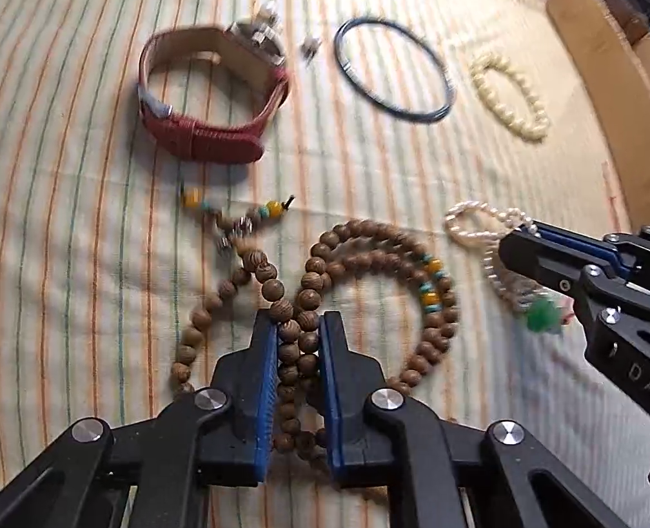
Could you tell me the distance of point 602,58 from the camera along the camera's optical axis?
233 mm

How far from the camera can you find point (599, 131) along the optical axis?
252mm

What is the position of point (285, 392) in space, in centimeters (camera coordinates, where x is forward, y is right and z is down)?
(12.0, -1.2, 4.1)

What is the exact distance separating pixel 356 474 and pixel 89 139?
0.138 meters

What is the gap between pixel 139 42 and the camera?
0.139 m

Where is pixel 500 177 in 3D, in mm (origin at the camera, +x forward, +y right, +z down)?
(191, 93, -43)

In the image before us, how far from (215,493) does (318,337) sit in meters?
0.067

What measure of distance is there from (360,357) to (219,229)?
0.220 feet

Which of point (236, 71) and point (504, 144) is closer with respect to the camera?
point (236, 71)

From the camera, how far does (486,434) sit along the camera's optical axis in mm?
72

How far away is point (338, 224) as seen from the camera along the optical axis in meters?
0.151

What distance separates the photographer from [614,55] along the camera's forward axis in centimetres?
21.8

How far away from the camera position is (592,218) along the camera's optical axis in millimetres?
219

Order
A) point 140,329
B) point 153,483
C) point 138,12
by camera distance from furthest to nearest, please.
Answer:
point 138,12, point 140,329, point 153,483

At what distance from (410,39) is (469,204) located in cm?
10.1

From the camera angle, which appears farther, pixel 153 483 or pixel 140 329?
pixel 140 329

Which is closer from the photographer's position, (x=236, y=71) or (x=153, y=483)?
(x=153, y=483)

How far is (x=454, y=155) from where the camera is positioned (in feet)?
0.599

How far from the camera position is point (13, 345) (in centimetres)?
10.1

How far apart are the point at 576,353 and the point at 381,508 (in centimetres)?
13.6

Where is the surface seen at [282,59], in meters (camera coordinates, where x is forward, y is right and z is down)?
(0.139, -0.016, -0.079)

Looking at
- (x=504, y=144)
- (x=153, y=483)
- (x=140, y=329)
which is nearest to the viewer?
(x=153, y=483)

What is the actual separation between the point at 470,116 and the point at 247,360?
6.82 inches
